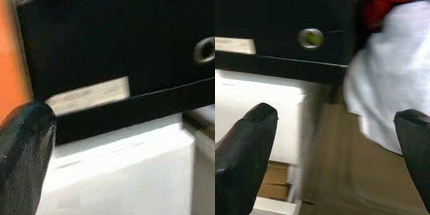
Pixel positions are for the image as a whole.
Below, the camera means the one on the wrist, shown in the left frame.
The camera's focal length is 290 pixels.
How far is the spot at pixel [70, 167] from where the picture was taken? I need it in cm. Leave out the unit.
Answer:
25.3
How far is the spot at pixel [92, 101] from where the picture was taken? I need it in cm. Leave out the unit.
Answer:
23.2
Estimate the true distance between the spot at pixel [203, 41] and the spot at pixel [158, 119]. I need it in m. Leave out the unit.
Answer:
0.080
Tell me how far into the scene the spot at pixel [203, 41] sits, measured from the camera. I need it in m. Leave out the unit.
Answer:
0.239
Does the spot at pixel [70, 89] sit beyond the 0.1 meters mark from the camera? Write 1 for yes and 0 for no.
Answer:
1
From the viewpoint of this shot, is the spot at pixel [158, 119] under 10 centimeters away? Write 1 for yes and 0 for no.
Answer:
0
